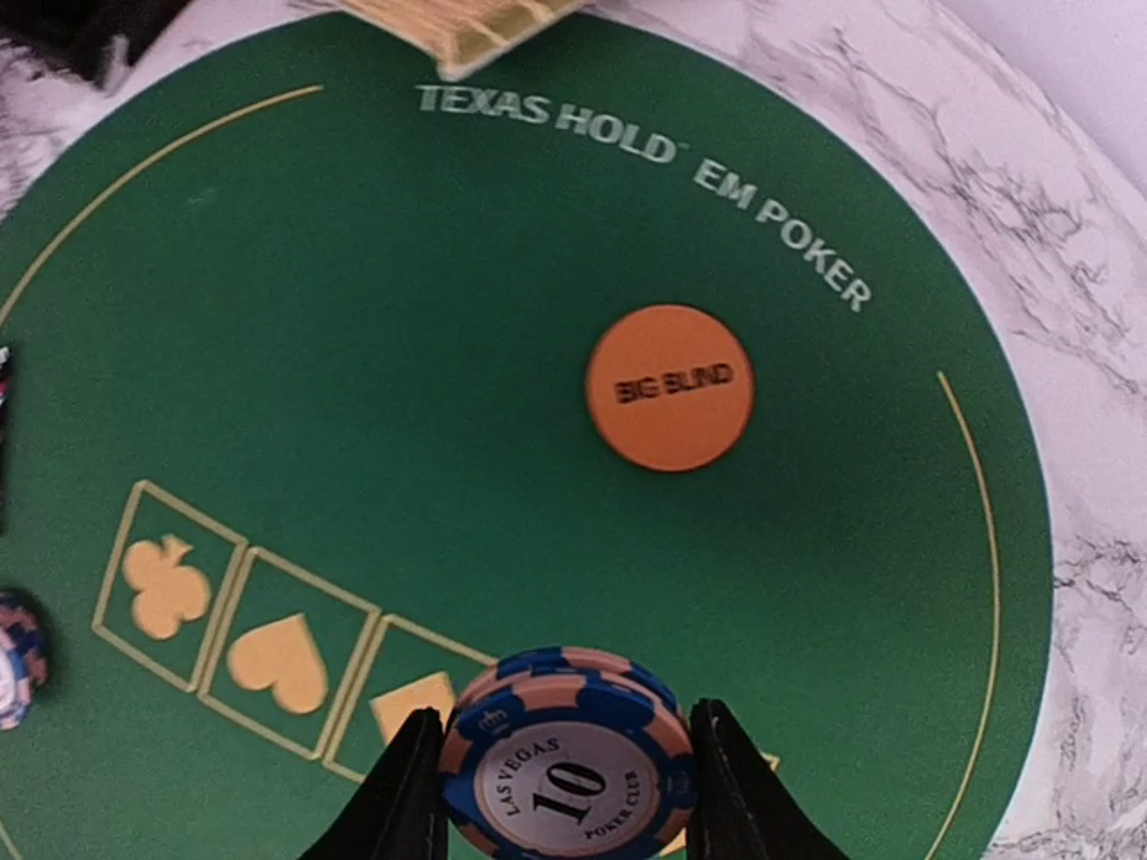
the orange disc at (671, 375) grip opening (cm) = 4.9
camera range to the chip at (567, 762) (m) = 0.079
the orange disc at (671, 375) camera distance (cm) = 17.8
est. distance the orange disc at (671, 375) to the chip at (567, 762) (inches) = 4.8
